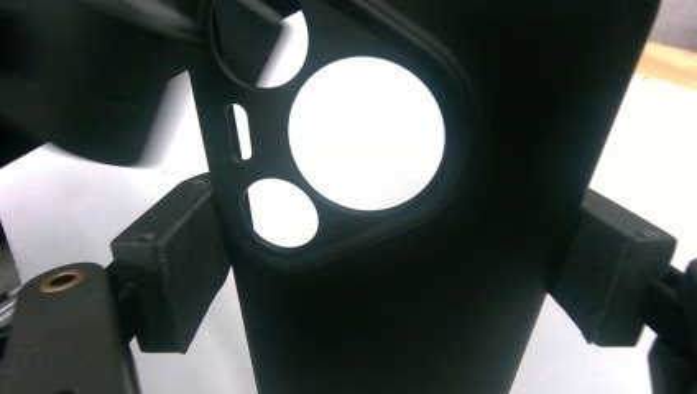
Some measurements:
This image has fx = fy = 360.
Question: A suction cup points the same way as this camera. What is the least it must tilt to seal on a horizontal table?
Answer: 39 deg

